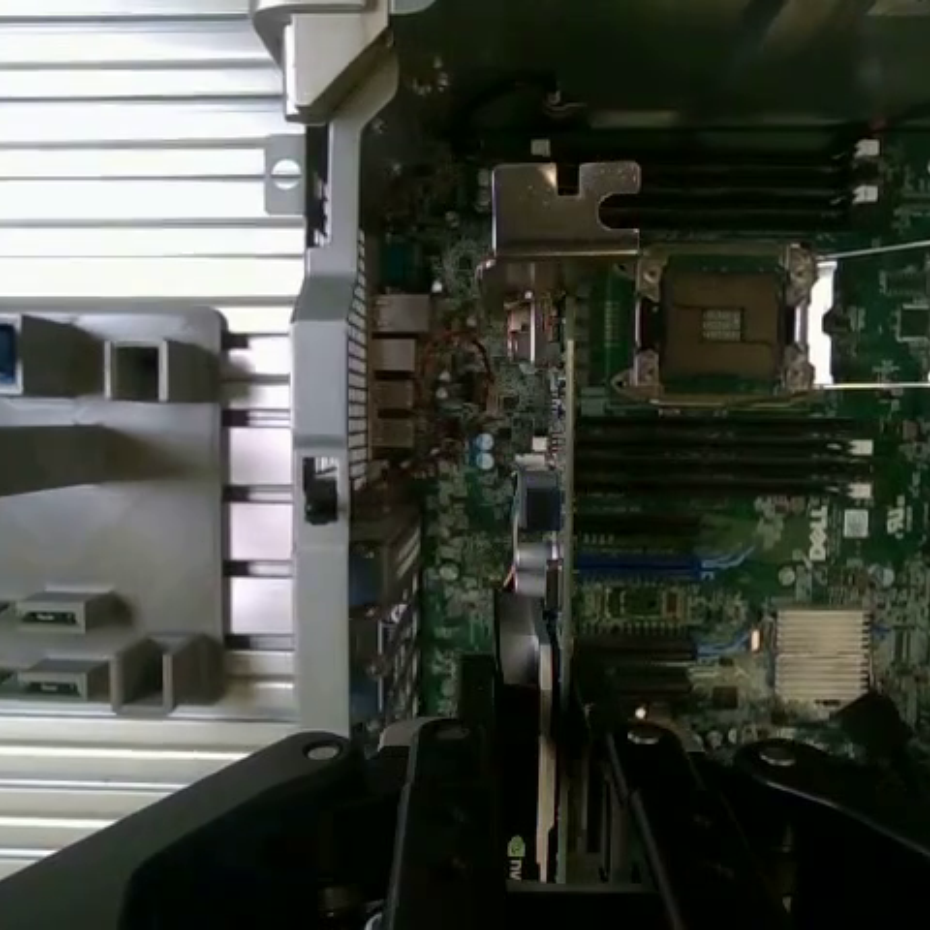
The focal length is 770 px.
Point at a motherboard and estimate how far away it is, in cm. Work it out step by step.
Pixel: (764, 405)
Endpoints: (686, 736), (704, 161)
Size in the image = sqrt((704 - 686)**2 + (736 - 161)**2) = 575 px
Physical size ~ 27.7 cm
Distance from the camera = focal length * physical size / size in the image = 770 * 27.7 / 575 = 37.1 cm
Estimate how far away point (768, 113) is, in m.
0.340
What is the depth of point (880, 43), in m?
0.277
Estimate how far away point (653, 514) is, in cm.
36.8
